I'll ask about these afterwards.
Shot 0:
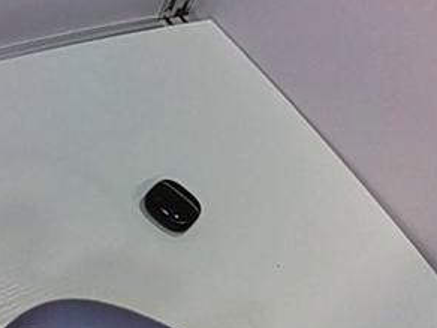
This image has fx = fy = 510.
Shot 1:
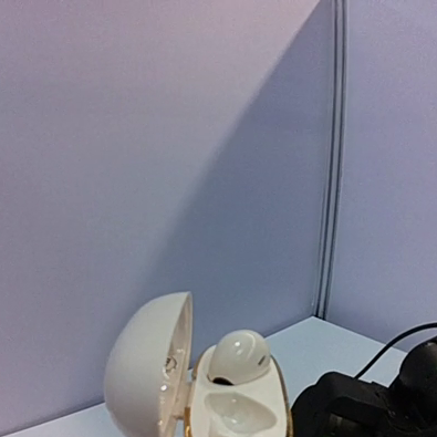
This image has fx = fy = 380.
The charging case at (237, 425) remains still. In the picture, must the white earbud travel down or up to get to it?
down
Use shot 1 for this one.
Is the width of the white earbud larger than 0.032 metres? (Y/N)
N
